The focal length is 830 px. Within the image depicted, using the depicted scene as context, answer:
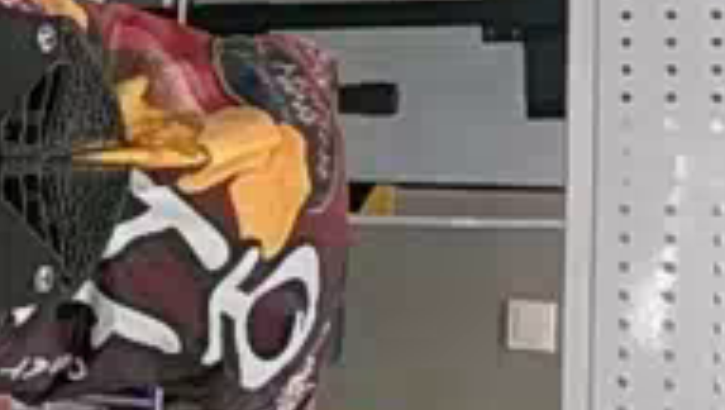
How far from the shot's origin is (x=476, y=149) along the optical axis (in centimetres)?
219.0

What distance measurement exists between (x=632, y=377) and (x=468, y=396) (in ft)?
5.69

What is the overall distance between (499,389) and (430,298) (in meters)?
0.29

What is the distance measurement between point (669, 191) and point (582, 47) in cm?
9.7

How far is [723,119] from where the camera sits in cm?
45.4

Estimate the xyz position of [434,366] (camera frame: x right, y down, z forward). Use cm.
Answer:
(19.0, 41.7, 216.9)

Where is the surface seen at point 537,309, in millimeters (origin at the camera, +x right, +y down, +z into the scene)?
(446, 264, 2098)

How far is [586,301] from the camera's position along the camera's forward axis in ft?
1.53

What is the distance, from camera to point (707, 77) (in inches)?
17.97

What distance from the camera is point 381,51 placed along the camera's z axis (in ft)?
7.43

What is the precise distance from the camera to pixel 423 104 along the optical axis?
2.23 m

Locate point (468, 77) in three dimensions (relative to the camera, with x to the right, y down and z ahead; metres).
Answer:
(0.289, -0.344, 2.201)

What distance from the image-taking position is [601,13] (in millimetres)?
471

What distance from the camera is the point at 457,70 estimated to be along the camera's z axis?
7.245 ft

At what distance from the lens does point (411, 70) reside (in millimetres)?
2240
